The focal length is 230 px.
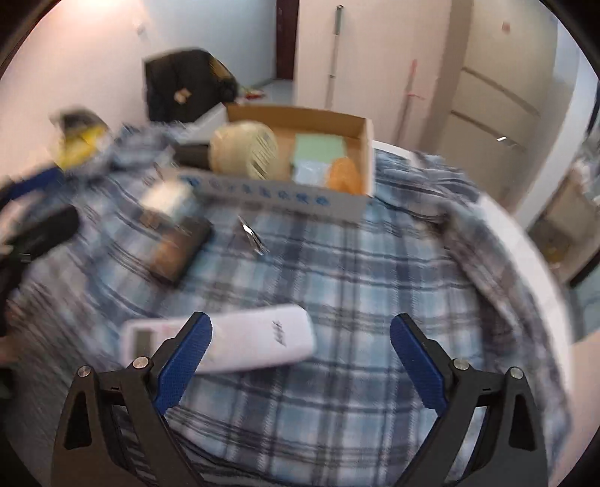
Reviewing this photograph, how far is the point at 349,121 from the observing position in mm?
299

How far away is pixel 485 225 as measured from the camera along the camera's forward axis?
17.0cm

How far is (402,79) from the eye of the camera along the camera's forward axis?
104.7cm

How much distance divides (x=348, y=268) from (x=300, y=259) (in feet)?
0.138

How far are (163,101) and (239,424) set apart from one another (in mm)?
1596

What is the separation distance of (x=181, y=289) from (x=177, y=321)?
39 mm

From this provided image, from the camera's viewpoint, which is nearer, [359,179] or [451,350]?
[451,350]

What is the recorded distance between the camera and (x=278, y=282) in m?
0.183

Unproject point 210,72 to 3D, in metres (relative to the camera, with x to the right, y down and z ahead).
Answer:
(-0.524, -1.063, 0.996)

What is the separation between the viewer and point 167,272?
16.3 centimetres

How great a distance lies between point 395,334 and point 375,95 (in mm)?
1587

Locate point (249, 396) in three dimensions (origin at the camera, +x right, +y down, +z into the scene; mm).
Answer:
(-33, 97, 128)

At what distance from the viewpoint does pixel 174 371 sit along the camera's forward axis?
0.069 meters

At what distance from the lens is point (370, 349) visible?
0.497 feet

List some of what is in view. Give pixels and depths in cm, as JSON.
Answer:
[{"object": "cardboard box", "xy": [369, 150], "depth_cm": 23.5}, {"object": "tape roll", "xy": [244, 150], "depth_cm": 19.6}, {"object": "plaid cloth", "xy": [338, 285], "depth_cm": 18.4}]

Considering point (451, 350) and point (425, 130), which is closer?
point (451, 350)

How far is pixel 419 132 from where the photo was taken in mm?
1283

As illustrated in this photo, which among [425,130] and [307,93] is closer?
[425,130]
